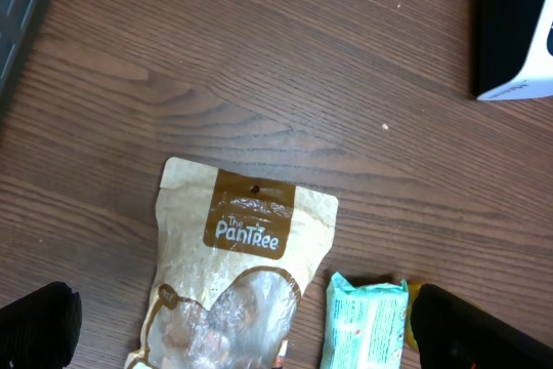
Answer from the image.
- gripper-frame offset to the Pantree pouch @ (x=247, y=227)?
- The gripper should go 1.0cm to the right, 7.7cm down and 15.7cm forward.
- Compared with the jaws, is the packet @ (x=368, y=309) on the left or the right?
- The answer is right.
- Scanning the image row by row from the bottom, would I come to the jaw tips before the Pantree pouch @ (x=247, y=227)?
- Yes.
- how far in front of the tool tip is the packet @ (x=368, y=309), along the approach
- About 14.2cm.
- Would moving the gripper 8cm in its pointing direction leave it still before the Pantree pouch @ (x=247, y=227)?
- Yes
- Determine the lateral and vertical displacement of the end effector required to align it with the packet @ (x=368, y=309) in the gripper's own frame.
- The in-plane displacement from the gripper axis to the packet @ (x=368, y=309) amounts to 11.6cm to the right and 15.2cm down.
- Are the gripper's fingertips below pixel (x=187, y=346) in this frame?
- No.
